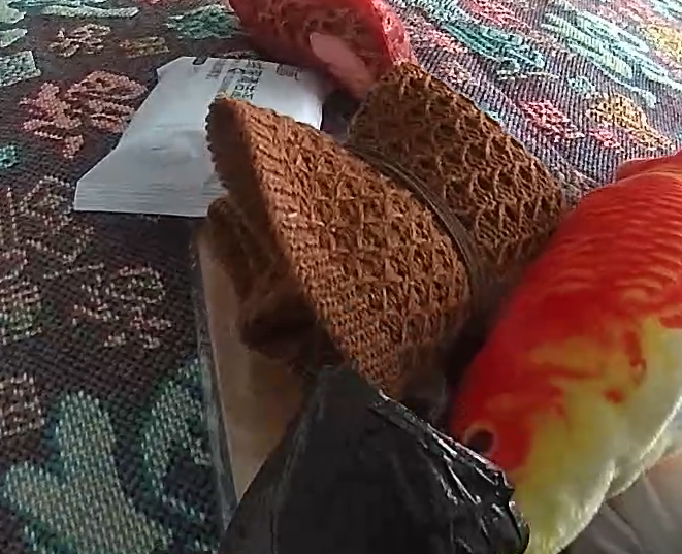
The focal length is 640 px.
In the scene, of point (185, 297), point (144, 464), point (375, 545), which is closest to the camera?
point (375, 545)

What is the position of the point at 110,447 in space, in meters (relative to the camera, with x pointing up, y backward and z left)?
(-0.048, -0.174, 0.068)

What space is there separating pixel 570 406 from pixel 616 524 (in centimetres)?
3.9

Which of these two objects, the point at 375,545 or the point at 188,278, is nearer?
the point at 375,545

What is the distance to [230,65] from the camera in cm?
27.5

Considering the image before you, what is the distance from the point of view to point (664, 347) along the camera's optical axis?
5.36 inches

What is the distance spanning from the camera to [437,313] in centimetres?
16.5

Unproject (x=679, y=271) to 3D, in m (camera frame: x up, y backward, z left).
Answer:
(0.005, -0.153, -0.090)

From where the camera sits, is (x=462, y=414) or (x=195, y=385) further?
(x=195, y=385)

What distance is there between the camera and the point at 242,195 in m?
0.147

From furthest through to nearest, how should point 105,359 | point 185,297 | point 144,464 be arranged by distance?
point 185,297 > point 105,359 > point 144,464

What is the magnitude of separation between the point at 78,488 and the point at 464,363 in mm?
115

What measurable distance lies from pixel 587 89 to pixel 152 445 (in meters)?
0.347

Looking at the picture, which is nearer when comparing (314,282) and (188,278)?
(314,282)

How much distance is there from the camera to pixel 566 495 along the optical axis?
0.129 metres

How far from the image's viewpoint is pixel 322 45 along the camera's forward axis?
26.3cm

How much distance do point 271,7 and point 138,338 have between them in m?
0.176

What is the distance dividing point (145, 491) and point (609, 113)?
343 mm

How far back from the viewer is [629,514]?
142 mm

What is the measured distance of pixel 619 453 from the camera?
0.130 metres

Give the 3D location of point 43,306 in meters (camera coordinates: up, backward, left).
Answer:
(-0.007, -0.201, 0.101)

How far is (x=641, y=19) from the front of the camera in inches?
20.83

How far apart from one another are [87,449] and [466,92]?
263 mm
